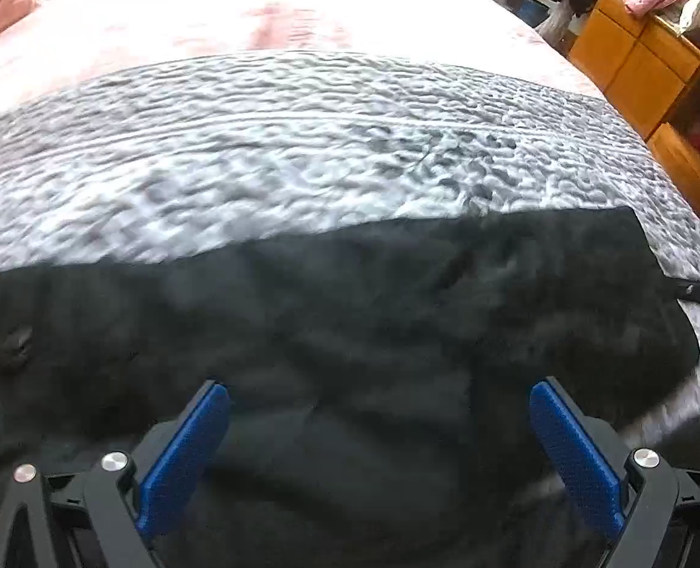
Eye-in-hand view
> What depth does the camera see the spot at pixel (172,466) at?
The distance between the lens and the spot at pixel (172,466) is 79 mm.
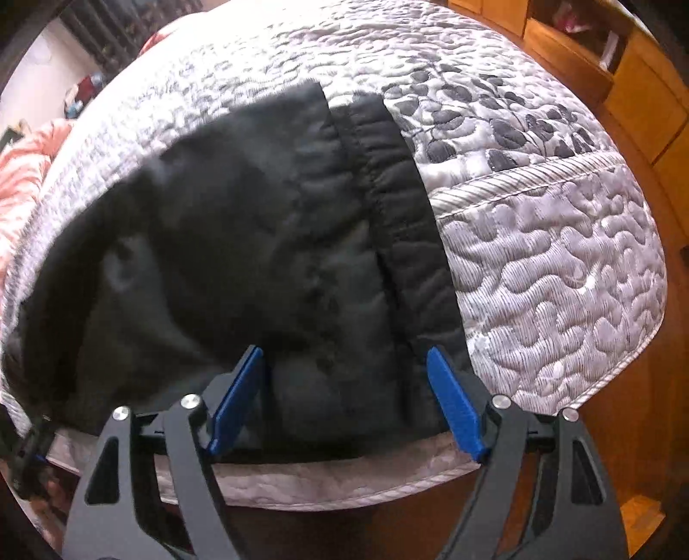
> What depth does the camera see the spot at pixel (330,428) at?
The distance between the lens and the spot at pixel (330,428) is 128 mm.
